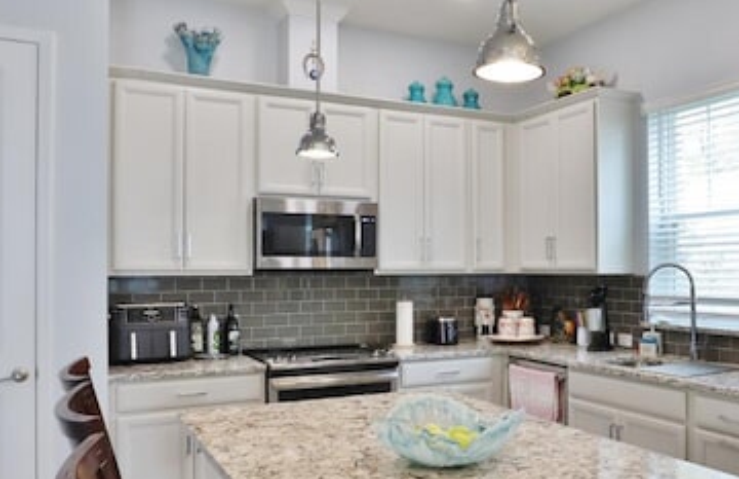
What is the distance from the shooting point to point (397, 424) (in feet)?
5.79

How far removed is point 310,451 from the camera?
1854 millimetres

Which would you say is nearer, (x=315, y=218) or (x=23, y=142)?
(x=23, y=142)

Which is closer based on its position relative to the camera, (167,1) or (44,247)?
(44,247)

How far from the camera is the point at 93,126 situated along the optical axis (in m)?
3.57

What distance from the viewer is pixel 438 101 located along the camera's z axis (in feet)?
15.5

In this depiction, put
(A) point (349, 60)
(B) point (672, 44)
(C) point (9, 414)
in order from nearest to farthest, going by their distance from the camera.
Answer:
(C) point (9, 414) < (B) point (672, 44) < (A) point (349, 60)

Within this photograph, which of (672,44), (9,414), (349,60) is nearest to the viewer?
(9,414)

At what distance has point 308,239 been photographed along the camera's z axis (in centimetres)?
418

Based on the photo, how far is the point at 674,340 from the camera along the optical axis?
12.6 feet

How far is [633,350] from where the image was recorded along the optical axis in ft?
13.3

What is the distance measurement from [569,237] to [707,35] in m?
1.31

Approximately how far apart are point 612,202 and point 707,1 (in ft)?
3.81

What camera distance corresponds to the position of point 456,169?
463 centimetres

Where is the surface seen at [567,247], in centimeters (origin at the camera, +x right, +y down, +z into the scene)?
(119, 5, 422)

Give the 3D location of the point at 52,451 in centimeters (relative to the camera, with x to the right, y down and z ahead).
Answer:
(-144, 98, 341)

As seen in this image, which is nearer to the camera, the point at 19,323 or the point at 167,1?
the point at 19,323

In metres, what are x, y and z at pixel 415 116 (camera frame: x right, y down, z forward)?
(0.30, -0.76, 4.53)

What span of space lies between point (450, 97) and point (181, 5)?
169 centimetres

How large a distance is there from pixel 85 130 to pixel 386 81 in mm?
2022

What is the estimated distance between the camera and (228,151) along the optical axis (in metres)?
4.07

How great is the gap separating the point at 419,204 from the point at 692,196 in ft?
5.27

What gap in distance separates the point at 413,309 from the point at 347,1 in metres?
1.94
